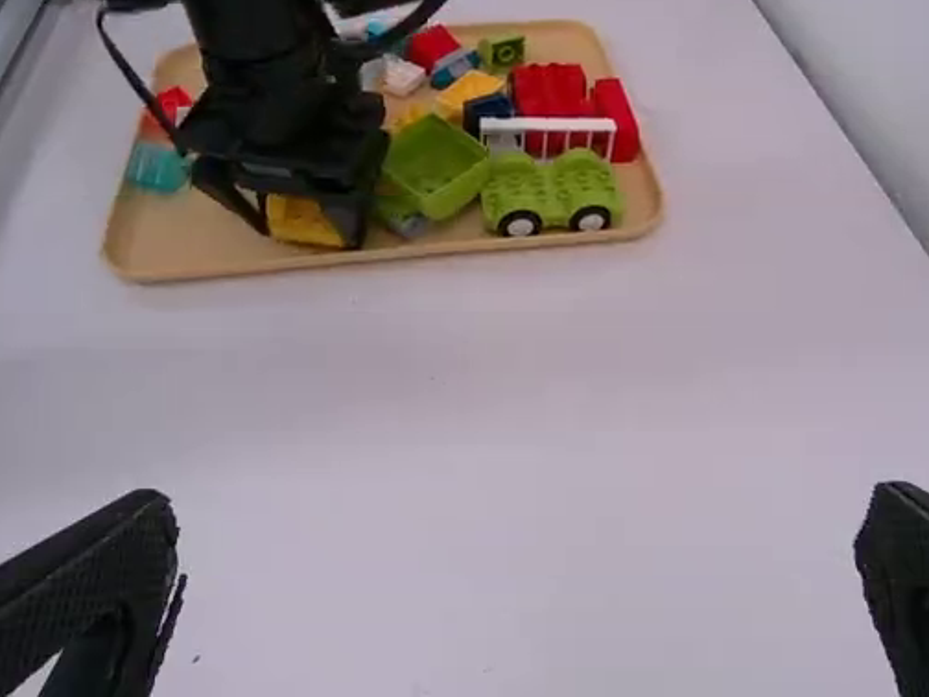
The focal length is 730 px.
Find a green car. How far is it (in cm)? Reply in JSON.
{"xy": [529, 198], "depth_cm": 48.5}
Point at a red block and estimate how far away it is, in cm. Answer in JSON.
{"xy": [612, 106], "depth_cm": 54.1}
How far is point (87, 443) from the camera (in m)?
0.391
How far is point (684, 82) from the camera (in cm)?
62.5
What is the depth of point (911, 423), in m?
0.414
